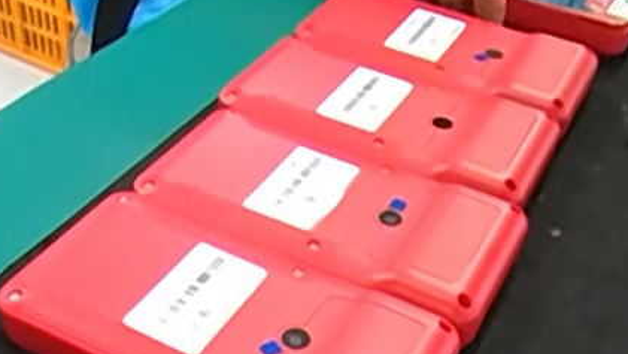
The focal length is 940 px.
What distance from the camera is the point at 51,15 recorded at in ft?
5.631

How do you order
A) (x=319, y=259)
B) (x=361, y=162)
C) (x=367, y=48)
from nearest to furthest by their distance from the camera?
(x=319, y=259), (x=361, y=162), (x=367, y=48)

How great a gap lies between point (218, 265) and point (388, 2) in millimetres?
192

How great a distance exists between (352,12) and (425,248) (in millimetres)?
159

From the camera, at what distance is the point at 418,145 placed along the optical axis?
1.120ft

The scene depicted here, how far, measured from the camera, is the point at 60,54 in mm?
1759

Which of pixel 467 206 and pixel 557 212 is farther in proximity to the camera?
pixel 557 212

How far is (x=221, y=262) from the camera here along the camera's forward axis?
0.914 ft

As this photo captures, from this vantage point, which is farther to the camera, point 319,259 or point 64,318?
point 319,259

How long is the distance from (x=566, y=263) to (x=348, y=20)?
0.486 ft

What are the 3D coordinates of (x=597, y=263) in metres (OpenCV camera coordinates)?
(0.098, 0.030, 0.321)

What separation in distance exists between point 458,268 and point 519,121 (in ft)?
0.302

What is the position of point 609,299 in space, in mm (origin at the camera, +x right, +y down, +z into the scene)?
(99, 41, 310)

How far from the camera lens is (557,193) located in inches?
13.66

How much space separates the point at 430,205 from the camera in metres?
0.308

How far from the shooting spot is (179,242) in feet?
0.949

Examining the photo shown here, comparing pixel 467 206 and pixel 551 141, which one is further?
pixel 551 141

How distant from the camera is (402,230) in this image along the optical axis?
0.299 meters

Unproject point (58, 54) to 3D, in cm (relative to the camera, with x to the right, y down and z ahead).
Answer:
(-47.2, -22.6, 176.0)

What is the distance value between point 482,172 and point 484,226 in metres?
0.029

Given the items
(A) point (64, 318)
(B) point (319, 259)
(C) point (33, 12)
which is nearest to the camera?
(A) point (64, 318)

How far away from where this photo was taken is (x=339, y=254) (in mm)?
289

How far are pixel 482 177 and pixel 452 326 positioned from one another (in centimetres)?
7.1
